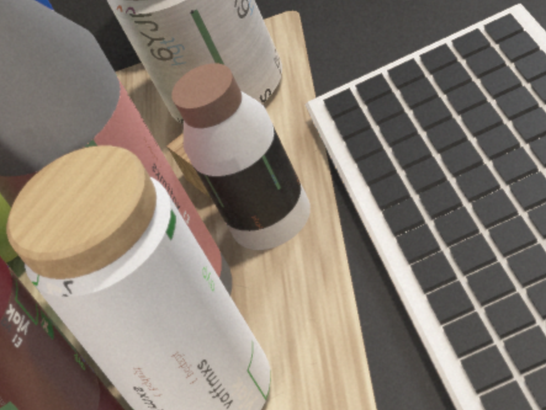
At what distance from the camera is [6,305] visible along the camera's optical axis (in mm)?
394

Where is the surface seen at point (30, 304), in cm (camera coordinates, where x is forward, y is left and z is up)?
(41.1, 9.5, -3.9)

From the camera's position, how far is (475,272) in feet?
1.493

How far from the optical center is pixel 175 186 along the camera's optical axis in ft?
1.561

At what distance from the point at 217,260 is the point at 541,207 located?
154 mm

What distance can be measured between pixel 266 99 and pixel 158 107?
0.257 feet

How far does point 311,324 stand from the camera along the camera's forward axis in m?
0.489

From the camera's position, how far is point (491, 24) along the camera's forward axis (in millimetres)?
562

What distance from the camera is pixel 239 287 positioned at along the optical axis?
52.0cm

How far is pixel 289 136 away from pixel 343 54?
6.8cm

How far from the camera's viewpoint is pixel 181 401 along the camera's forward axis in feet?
1.411

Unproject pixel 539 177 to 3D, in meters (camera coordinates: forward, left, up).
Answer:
(0.478, -0.121, 0.012)

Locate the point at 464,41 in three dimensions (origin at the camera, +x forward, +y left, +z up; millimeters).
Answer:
(560, -102, 88)

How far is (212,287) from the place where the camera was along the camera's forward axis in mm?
421

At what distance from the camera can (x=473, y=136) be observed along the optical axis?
1.683 feet
